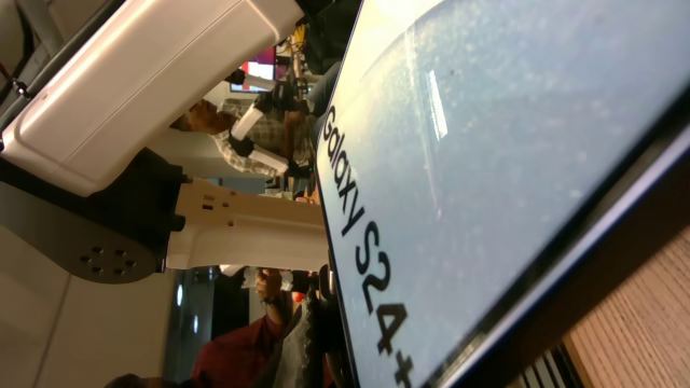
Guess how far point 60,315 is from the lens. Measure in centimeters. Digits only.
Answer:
342
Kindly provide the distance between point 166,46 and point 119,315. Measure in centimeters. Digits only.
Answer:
431
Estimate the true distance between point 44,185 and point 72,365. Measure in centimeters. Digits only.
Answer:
417
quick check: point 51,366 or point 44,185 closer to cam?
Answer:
point 44,185
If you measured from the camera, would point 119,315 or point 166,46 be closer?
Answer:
point 166,46
